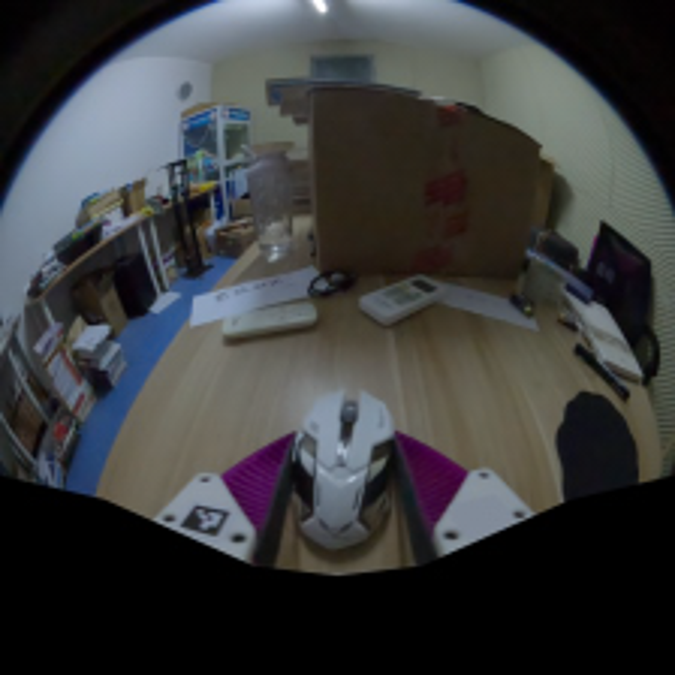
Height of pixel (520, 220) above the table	13.0 centimeters
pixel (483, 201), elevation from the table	14.8 centimeters
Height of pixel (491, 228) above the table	10.3 centimeters
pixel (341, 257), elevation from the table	3.7 centimeters
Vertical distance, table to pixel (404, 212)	11.3 centimeters
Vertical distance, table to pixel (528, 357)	0.0 centimeters
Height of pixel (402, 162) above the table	19.3 centimeters
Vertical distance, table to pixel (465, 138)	25.3 centimeters
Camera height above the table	19.5 centimeters
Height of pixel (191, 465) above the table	0.0 centimeters
